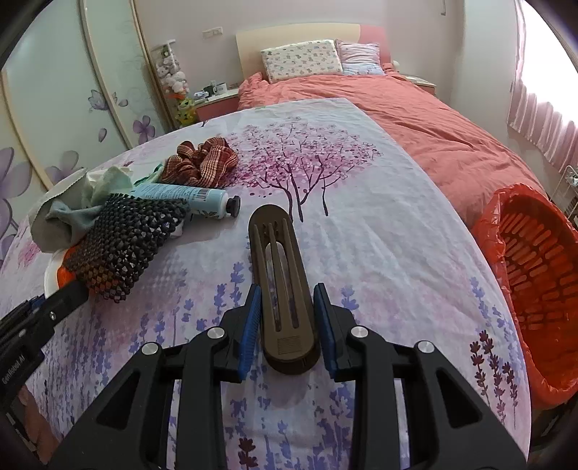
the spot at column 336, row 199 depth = 7 inches.
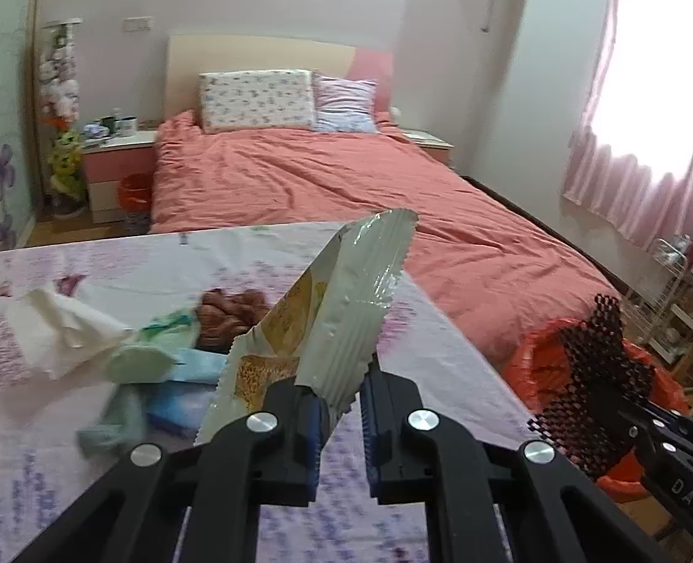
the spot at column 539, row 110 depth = 97 inches.
